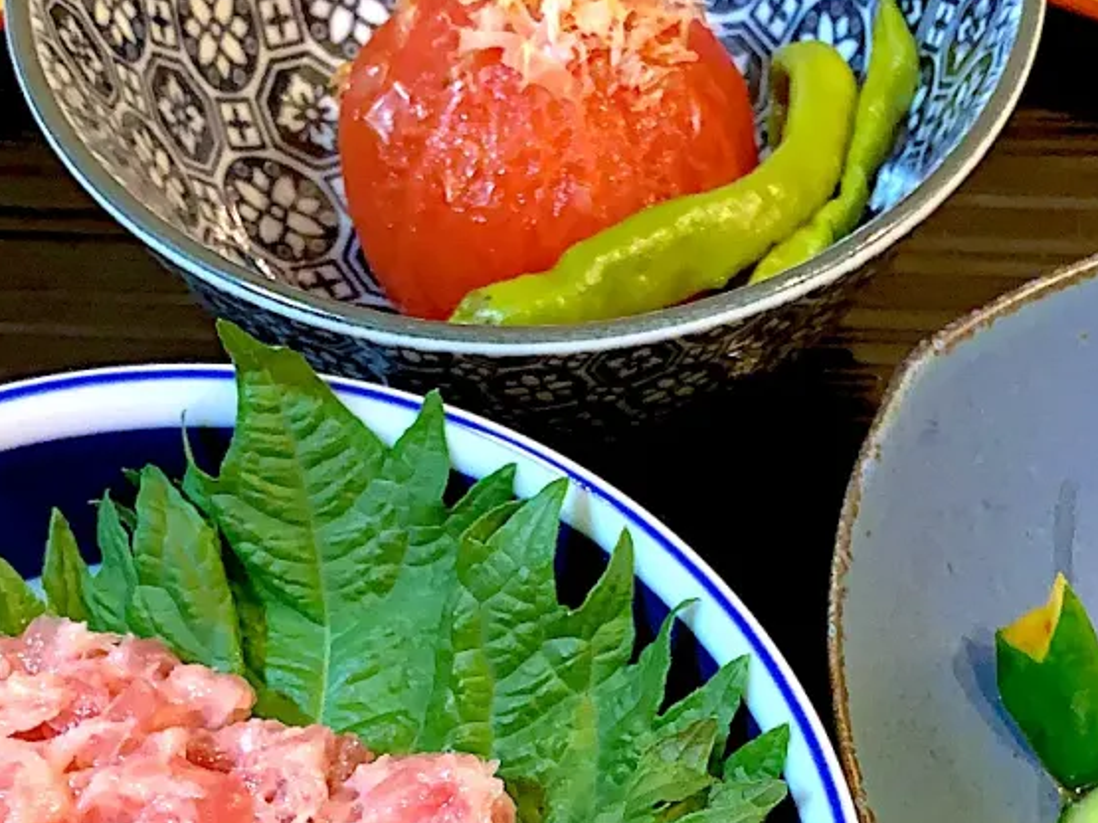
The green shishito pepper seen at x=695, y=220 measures 1.1 cm across.
